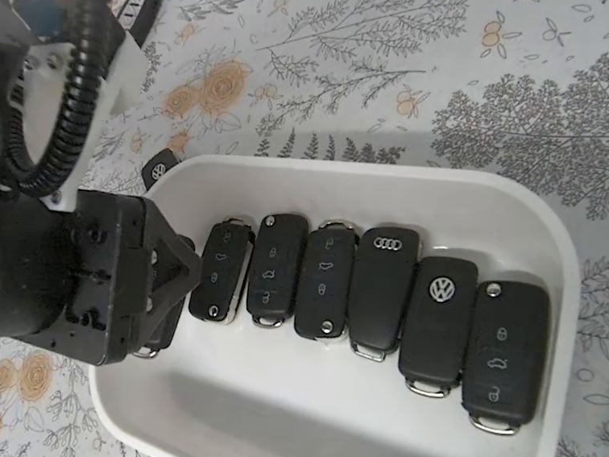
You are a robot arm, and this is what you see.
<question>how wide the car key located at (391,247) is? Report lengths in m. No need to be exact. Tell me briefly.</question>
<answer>Somewhere near 0.03 m.</answer>
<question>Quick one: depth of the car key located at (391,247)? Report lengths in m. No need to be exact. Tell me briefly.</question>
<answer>Estimated at 0.30 m.</answer>
